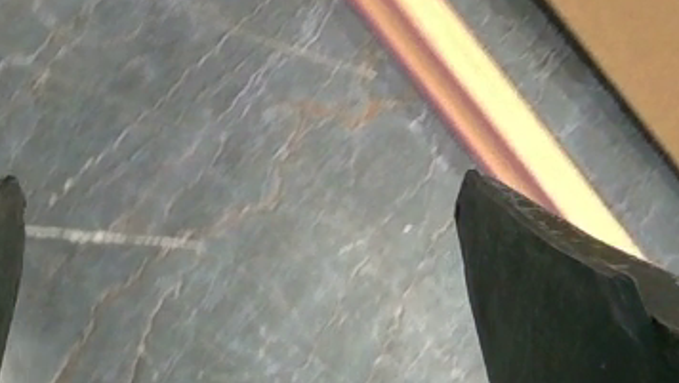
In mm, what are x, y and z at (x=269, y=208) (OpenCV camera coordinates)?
(-25, 6, 294)

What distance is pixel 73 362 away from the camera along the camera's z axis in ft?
0.890

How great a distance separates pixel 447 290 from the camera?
0.314 meters

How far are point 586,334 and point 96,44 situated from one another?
0.219 meters

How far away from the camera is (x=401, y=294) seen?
1.010 feet

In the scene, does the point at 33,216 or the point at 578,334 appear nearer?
the point at 578,334

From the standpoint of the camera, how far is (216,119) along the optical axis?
0.948 feet

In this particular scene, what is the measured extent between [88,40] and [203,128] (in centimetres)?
5.0

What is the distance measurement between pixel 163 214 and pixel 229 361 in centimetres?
5.5

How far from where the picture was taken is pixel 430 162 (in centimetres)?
31.3

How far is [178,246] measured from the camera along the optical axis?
283mm

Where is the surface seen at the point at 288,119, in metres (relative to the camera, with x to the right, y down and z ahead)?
(-0.019, -0.026, 0.297)

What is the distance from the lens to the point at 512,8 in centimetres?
32.4

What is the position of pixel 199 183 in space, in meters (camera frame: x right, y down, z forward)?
(-0.049, -0.003, 0.286)

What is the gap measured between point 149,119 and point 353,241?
85 mm

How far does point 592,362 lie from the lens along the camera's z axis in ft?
0.326

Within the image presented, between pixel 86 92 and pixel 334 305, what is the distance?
0.376ft

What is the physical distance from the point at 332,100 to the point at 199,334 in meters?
0.095

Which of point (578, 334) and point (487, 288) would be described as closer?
point (578, 334)

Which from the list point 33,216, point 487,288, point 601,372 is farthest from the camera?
point 33,216

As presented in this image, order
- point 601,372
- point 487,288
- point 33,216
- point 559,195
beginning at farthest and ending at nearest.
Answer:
point 559,195, point 33,216, point 487,288, point 601,372

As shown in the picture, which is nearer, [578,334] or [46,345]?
[578,334]

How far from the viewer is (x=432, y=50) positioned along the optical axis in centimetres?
29.9
